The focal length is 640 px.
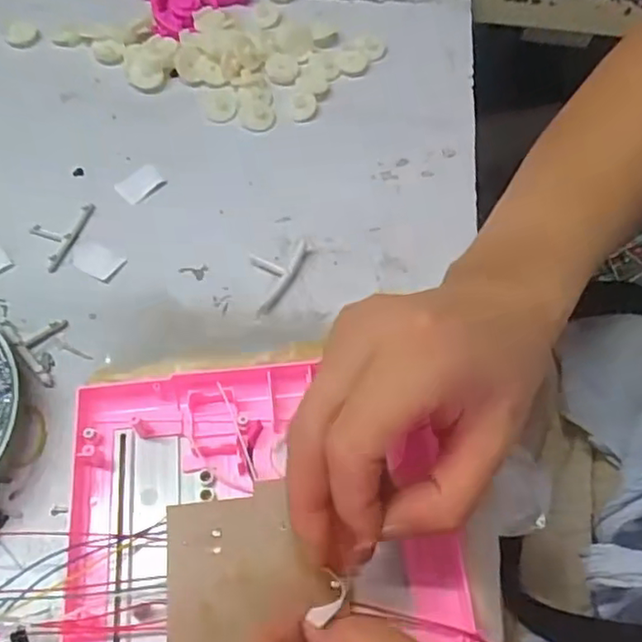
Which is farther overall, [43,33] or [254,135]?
[43,33]

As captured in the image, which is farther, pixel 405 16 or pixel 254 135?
pixel 405 16

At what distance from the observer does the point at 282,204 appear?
0.408 m

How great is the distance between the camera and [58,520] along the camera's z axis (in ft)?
1.010

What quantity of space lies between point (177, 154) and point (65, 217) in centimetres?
8.2

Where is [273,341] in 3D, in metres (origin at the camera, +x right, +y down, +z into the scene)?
(-0.026, 0.012, 0.355)

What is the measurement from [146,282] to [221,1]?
25.6 cm

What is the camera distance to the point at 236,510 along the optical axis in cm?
27.4

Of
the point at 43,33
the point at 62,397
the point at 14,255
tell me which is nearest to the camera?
the point at 62,397

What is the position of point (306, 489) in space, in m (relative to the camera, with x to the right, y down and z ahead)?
(-0.005, 0.059, 0.221)

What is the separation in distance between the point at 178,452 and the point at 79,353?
0.318 ft

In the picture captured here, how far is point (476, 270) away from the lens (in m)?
0.276

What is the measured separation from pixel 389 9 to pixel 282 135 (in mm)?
161

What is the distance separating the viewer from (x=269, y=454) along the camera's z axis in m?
0.295

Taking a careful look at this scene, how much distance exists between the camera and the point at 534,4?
0.535 meters

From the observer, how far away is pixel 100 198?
15.95 inches

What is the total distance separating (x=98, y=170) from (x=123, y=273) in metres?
0.084

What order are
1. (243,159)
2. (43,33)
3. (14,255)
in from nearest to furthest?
(14,255) → (243,159) → (43,33)

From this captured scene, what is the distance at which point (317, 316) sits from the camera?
1.204 ft

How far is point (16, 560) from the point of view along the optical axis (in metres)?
0.298

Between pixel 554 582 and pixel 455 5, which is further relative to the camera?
pixel 455 5

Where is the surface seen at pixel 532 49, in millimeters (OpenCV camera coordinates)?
(229, -295, 702)

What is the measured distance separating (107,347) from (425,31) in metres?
0.338
